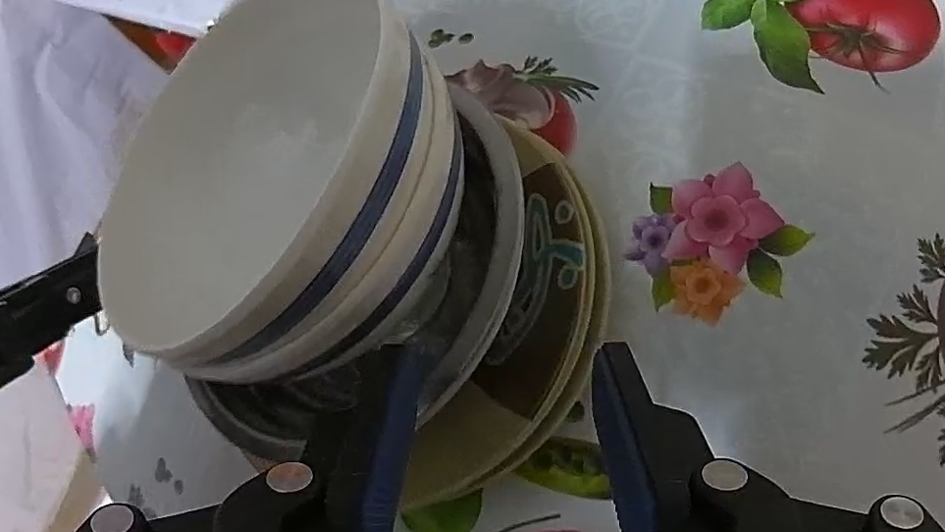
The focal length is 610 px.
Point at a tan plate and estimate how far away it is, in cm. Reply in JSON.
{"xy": [491, 416], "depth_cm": 16.0}
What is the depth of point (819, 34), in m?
0.209
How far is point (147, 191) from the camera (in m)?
0.154
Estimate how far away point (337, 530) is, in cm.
6.8
